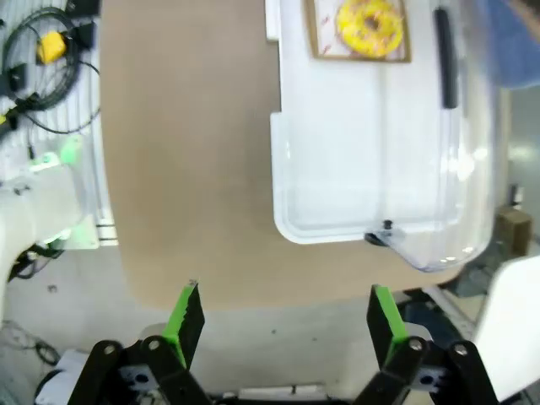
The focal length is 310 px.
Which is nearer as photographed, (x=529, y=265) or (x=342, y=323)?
(x=529, y=265)

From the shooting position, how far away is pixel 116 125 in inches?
15.08

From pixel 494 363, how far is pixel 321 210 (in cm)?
73.3

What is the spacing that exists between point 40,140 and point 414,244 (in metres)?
0.747

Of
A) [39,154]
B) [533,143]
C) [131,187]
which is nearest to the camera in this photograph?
[131,187]

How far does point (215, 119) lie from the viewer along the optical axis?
0.394m

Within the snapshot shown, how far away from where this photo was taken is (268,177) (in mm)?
422

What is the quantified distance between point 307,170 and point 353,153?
6.9cm

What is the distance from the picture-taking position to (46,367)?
1.562 meters

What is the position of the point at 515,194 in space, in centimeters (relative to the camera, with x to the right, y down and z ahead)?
(146.1, -8.9, 145.1)

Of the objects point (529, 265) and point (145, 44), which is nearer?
point (145, 44)

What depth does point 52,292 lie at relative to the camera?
1419mm

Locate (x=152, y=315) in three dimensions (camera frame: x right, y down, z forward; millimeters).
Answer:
(-654, 573, 1489)

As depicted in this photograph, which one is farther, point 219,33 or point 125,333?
point 125,333

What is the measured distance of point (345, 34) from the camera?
0.346 meters

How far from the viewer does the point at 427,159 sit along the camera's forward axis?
427 millimetres

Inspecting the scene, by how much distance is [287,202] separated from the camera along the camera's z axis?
40.7cm

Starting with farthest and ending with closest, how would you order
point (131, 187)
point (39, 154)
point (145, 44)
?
point (39, 154), point (131, 187), point (145, 44)

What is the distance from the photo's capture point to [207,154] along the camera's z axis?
407 millimetres

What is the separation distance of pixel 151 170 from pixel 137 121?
73 millimetres

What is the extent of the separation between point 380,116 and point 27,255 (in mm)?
742

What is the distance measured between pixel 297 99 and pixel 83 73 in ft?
1.430

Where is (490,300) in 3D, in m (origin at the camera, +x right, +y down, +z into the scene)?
(0.490, 0.208, 0.550)
